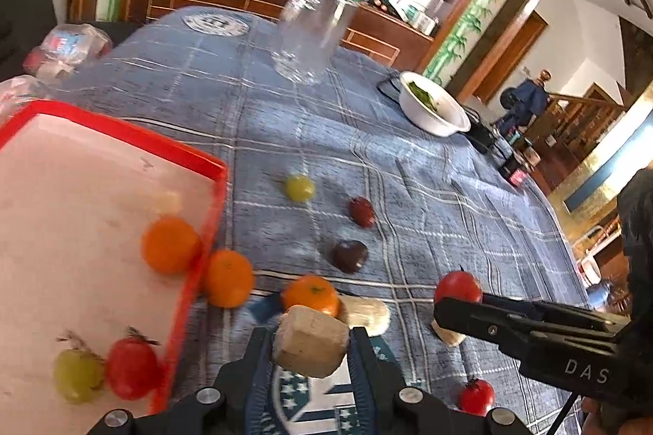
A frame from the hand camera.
(1) What does the pale fruit chunk at (311,341) measure across?
Solution: Around 0.027 m across.
(2) Need the closer of the pale fruit chunk at (311,341) and the banana chunk at (370,313) to the camera.
Solution: the pale fruit chunk
(3) please estimate depth for the orange at (229,274)
Solution: 0.183 m.
(4) I want to know how far the red-rimmed white tray at (40,233) is from the camera.
Solution: 0.152 m.
